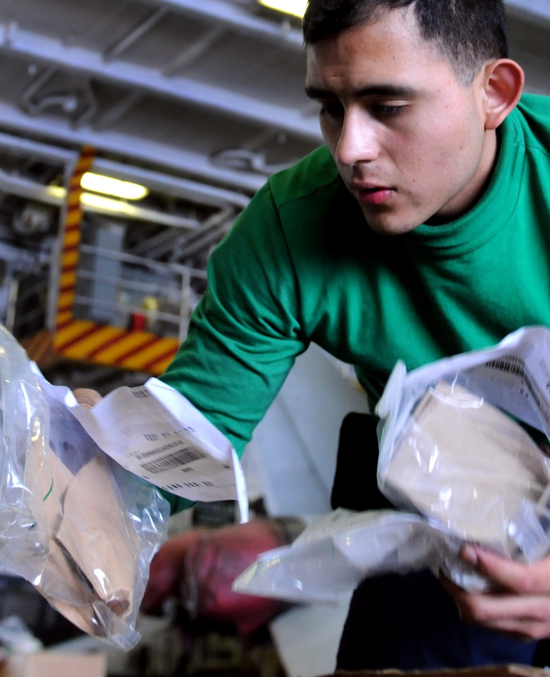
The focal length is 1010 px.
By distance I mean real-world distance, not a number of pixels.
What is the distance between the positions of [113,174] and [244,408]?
584cm

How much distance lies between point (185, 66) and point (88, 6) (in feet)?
2.34

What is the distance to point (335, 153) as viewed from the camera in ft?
3.41

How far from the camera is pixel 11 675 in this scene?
12.3 ft

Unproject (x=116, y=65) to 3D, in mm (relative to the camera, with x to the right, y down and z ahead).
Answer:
(-930, -1598, 5885)

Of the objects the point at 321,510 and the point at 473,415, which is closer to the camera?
the point at 473,415

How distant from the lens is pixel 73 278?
6783 millimetres

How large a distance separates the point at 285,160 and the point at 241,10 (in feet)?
6.24

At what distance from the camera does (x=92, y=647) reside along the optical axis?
6.78 meters

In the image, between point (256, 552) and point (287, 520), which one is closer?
point (287, 520)

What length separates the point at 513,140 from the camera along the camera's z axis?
1.12m

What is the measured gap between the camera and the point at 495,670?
53 centimetres

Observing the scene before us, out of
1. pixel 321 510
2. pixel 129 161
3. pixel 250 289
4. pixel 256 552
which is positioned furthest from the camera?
pixel 129 161

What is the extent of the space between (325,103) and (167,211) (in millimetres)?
6972

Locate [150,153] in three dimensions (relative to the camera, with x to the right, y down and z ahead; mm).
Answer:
(-852, -1273, 6917)

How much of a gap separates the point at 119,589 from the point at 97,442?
0.47 feet

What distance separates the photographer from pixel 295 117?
6.38m

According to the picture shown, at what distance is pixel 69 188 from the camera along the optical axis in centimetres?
678

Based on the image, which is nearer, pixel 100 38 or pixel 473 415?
pixel 473 415

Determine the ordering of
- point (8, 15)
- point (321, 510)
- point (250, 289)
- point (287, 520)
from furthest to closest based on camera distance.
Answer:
point (8, 15)
point (287, 520)
point (321, 510)
point (250, 289)

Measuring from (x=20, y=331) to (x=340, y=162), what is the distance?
23.4ft

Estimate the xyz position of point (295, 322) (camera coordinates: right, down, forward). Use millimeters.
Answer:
(25, -19, 1225)

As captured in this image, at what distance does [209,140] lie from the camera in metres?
6.93
